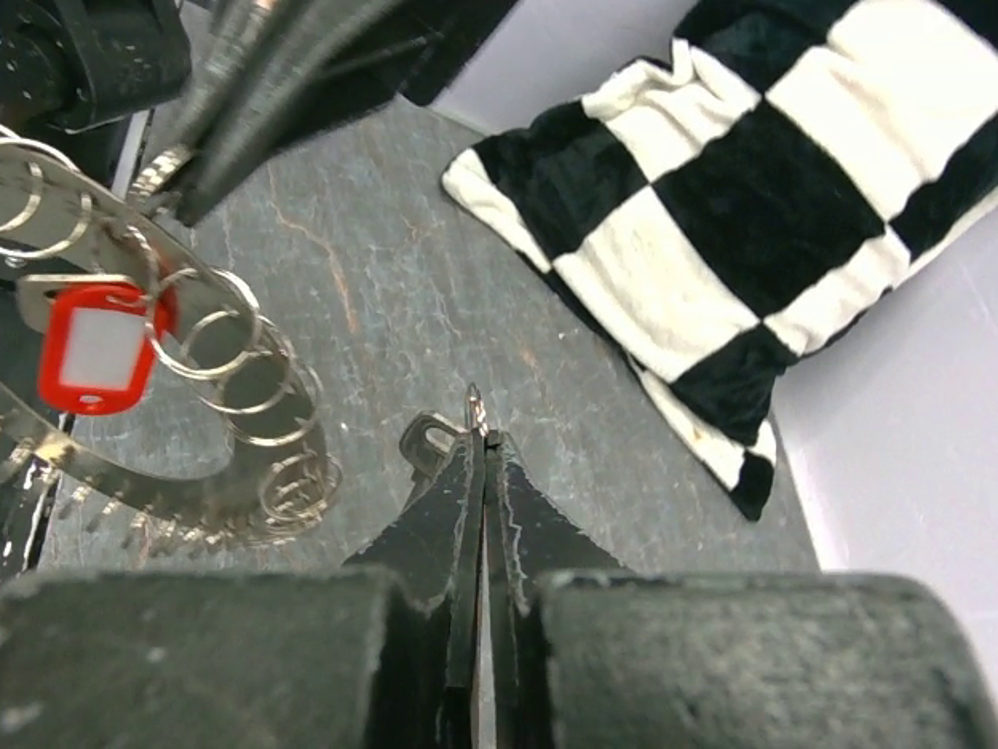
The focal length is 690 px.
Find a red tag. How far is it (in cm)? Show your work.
Pixel: (99, 353)
Endpoints: (43, 349), (150, 349)
Span in pixels = 150 − 43 = 107 px
Real span ≈ 2.2 cm
Distance from the camera = focal length × real span ÷ span in pixels = 690 × 2.2 ÷ 107 = 14.2 cm
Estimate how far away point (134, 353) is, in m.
0.15
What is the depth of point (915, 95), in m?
0.55
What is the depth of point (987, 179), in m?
0.61
